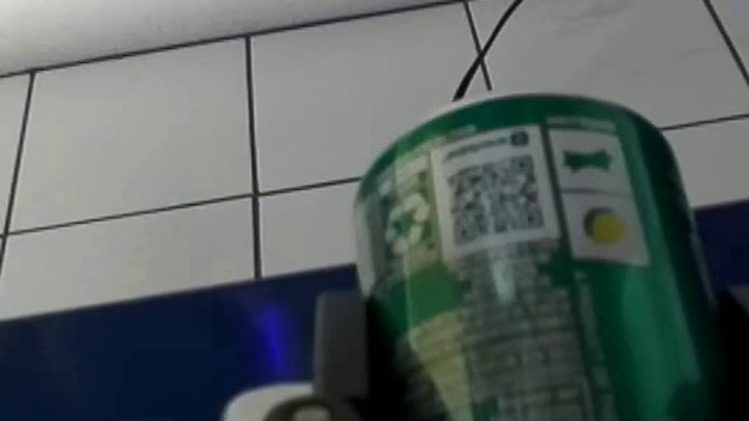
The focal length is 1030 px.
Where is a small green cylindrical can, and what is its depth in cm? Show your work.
Pixel: (532, 266)
Endpoints: (386, 397), (712, 305)
Span in pixels = sqrt((712 - 386)^2 + (397 - 305)^2) = 339 px
Actual span: about 4.9 cm
Depth = focal length * actual span / span in pixels = 1030 * 4.9 / 339 = 14.9 cm
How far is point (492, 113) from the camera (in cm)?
15.9
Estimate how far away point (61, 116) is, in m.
0.908
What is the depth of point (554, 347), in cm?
13.8
